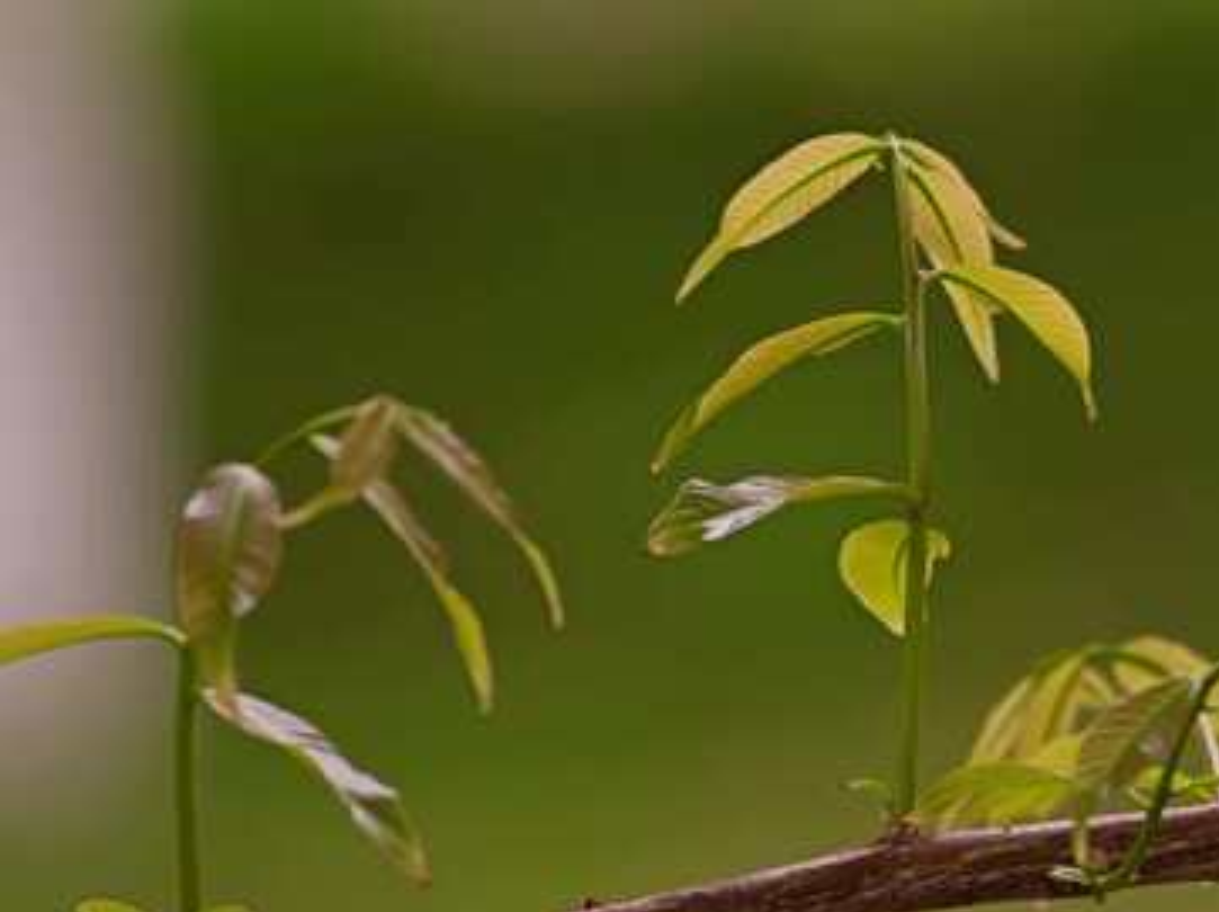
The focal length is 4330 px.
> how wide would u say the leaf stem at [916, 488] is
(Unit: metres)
0.004 m
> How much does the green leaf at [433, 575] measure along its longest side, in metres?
0.049 m
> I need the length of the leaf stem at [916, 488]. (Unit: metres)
0.119 m
